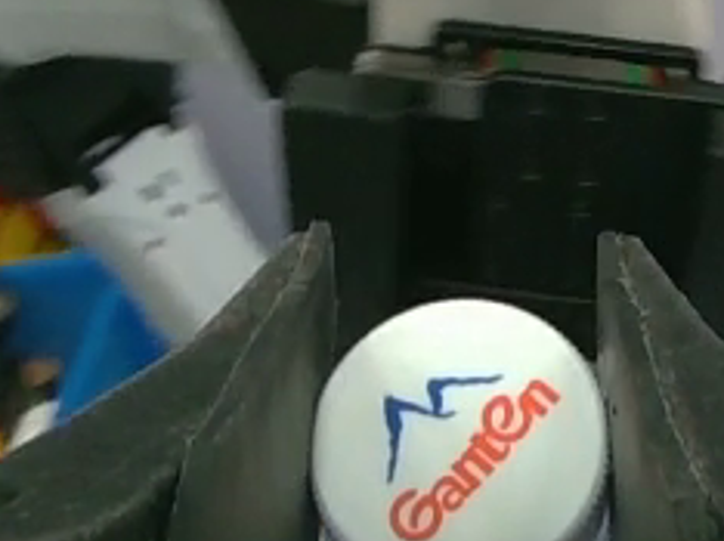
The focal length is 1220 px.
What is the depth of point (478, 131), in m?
0.214
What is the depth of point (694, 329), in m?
0.109
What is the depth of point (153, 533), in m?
0.073
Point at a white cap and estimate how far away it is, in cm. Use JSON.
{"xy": [459, 446], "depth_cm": 12.1}
